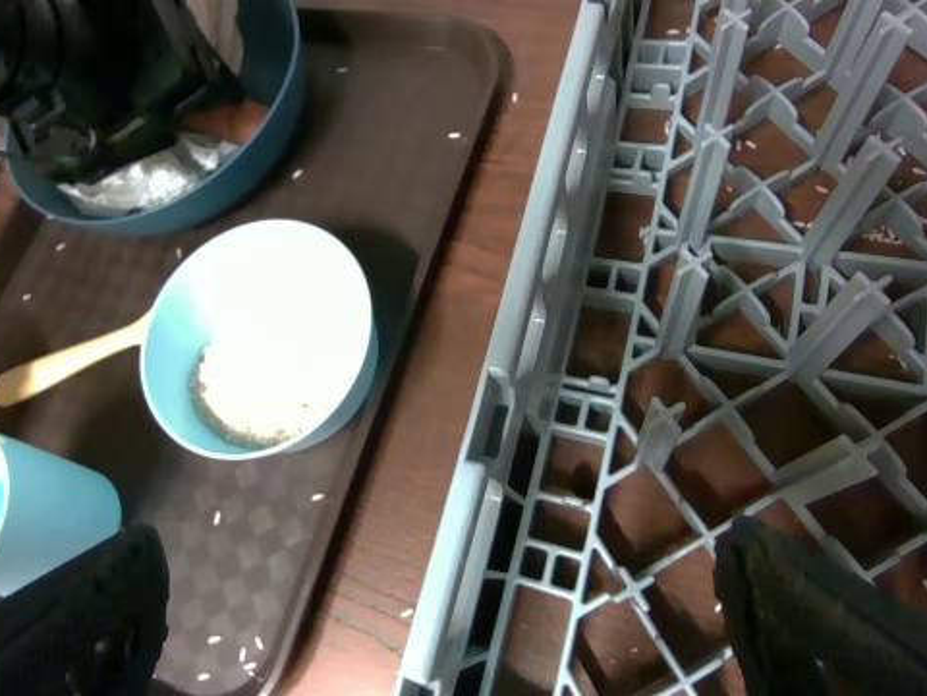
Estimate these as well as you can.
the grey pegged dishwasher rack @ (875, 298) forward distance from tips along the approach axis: 11.1 centimeters
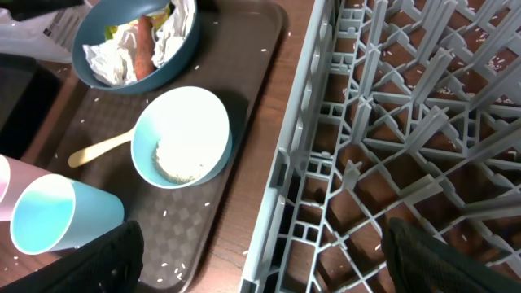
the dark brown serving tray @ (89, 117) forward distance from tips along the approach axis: 30.7 centimeters
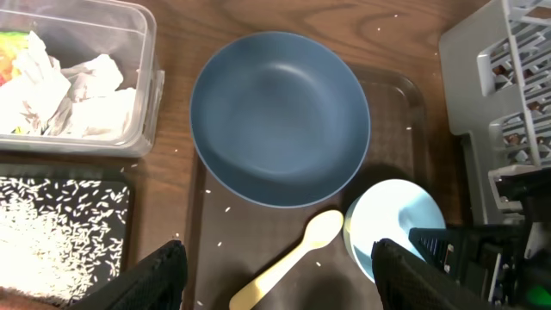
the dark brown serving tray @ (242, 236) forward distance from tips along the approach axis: 17.3 centimeters
